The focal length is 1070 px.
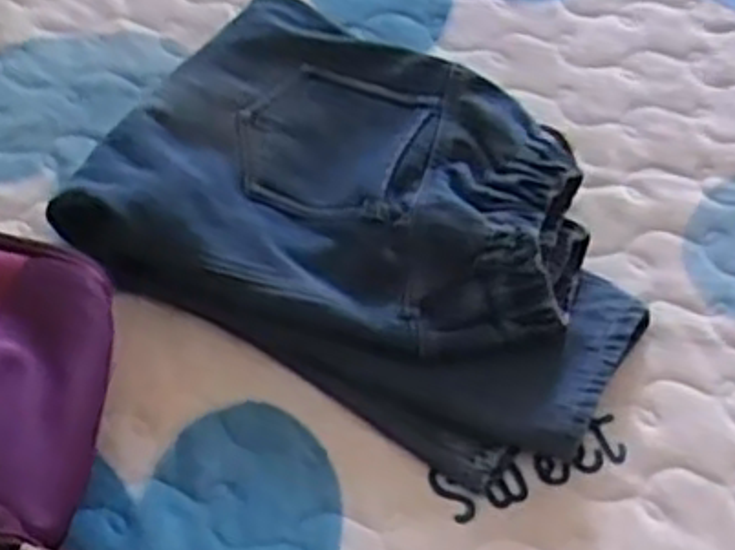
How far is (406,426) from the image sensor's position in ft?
2.277

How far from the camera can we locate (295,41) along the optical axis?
825mm

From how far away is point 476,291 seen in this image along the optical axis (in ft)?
2.335

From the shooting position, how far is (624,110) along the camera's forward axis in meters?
0.892

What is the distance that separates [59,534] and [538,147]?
1.377 feet

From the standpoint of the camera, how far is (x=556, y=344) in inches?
28.12

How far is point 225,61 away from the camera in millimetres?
805

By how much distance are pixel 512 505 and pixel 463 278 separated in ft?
0.497

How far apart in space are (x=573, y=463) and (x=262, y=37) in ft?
1.283

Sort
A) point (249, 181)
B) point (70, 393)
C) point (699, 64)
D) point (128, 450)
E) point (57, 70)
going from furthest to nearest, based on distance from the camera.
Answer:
point (699, 64)
point (57, 70)
point (249, 181)
point (128, 450)
point (70, 393)

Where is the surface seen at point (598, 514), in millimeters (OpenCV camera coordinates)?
(147, 153, 685)

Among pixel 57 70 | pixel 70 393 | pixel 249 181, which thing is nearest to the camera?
pixel 70 393

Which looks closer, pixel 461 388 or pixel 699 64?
pixel 461 388

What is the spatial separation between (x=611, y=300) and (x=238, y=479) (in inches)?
11.26

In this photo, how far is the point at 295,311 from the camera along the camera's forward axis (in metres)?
0.705

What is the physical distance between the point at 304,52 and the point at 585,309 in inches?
11.44

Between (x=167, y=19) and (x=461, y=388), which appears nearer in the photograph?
(x=461, y=388)

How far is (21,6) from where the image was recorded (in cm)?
87.8

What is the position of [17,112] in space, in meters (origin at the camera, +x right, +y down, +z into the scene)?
(-0.269, -0.125, 0.811)

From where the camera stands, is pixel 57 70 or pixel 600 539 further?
pixel 57 70

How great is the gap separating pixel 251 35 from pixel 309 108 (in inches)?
2.95

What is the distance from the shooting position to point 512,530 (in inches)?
26.31

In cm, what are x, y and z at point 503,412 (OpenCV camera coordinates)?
(8.7, 8.8, 68.9)
